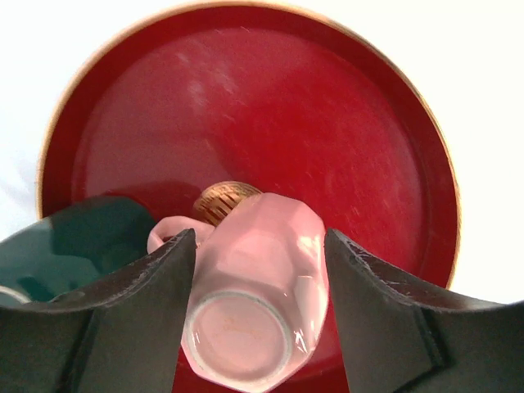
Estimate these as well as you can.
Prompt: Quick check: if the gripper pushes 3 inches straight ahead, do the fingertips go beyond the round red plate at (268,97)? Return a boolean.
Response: false

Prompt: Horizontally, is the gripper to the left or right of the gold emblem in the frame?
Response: right

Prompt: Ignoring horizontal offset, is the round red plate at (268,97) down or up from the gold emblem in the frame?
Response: up

